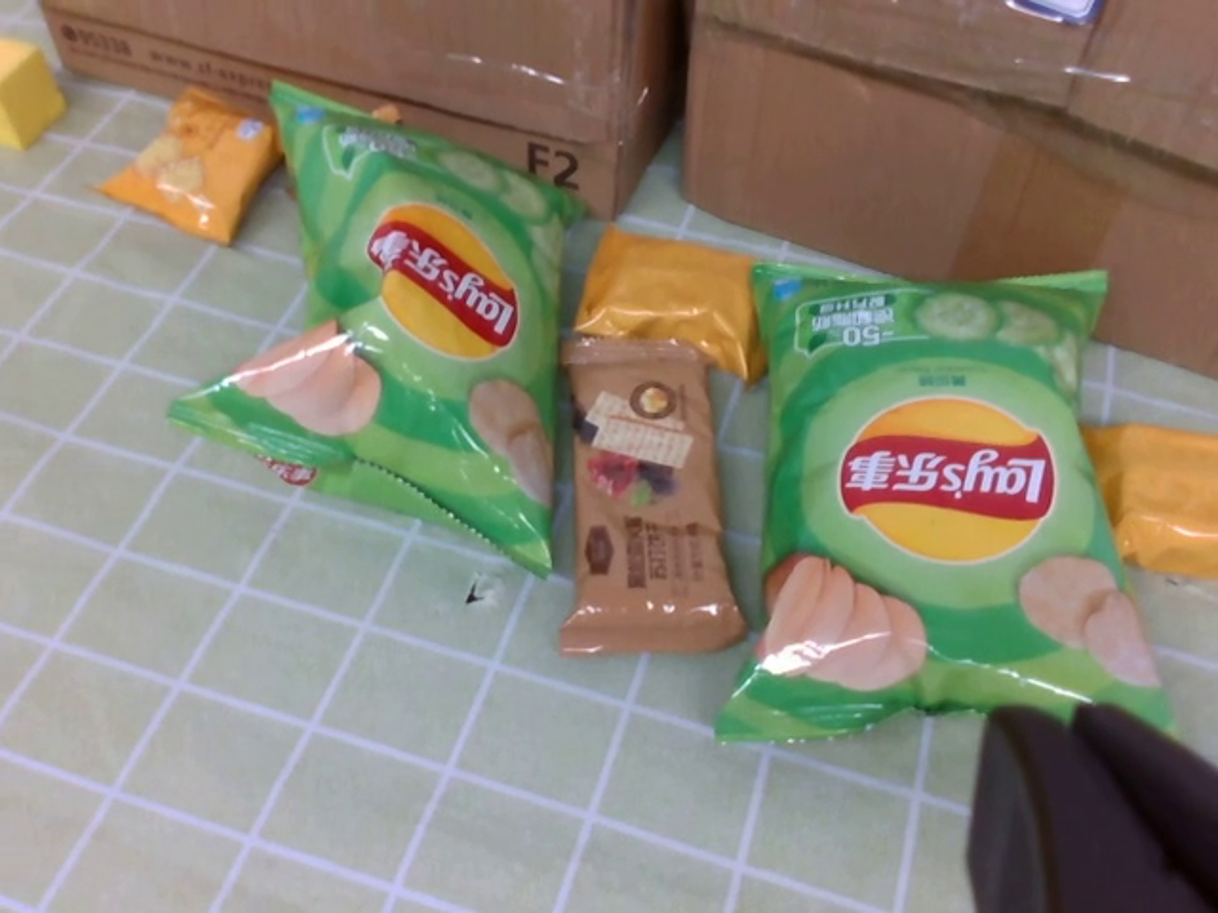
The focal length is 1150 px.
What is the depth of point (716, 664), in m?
0.392
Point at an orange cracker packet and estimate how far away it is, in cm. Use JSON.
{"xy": [200, 172], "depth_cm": 51.4}
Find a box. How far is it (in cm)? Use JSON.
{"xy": [560, 86], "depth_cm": 47.8}
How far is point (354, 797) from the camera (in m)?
0.361
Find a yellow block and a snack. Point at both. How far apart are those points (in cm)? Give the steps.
Yellow block: pixel (31, 99), depth ≈ 54.8 cm
Snack: pixel (944, 575), depth ≈ 35.8 cm
Difference across the image ≈ 43.0 cm
Depth difference = 54.8 - 35.8 = 19.0 cm
Total distance = √(difference across the image² + depth difference²) = √(43.0² + 19.0²) = 47.0 cm
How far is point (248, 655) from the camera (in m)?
0.390
